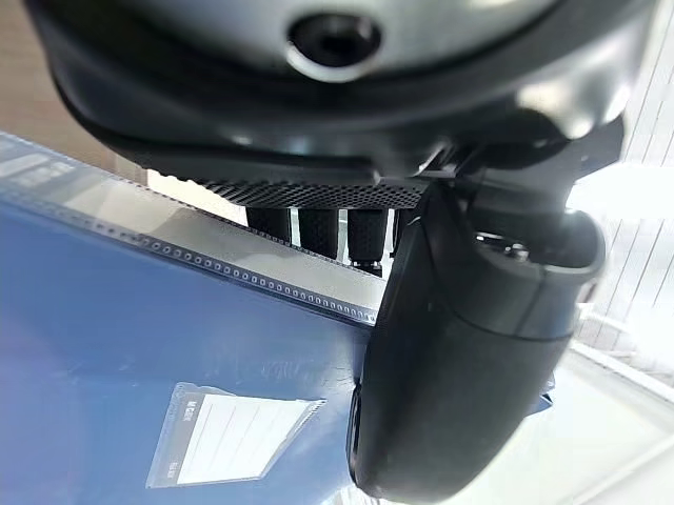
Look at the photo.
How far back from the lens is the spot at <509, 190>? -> Somewhere near 2.3 in.
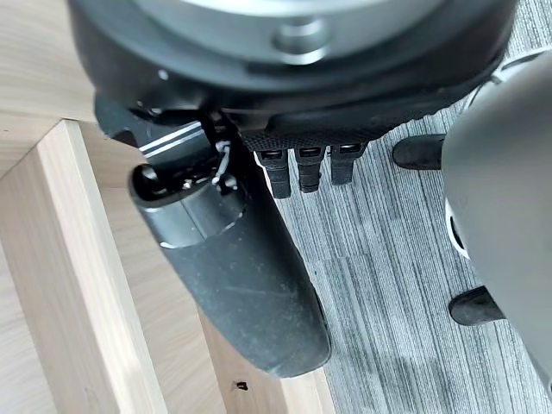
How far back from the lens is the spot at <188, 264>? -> Somewhere near 2.5 in.
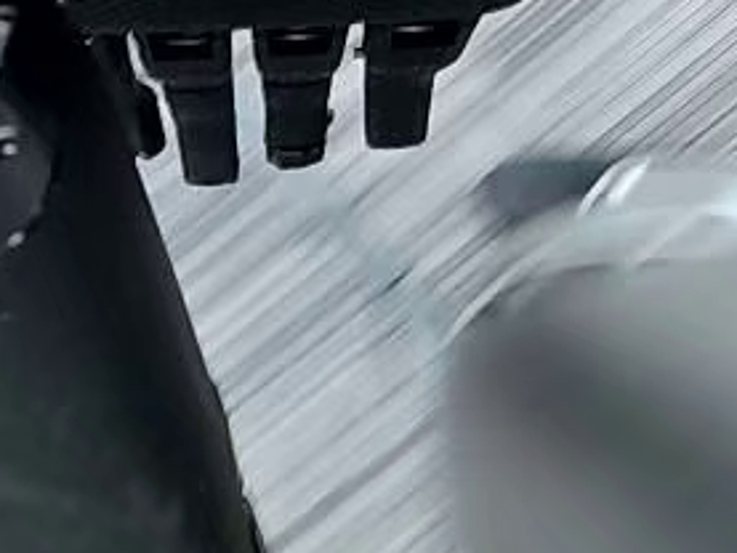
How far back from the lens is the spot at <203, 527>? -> Somewhere near 3.1 in.
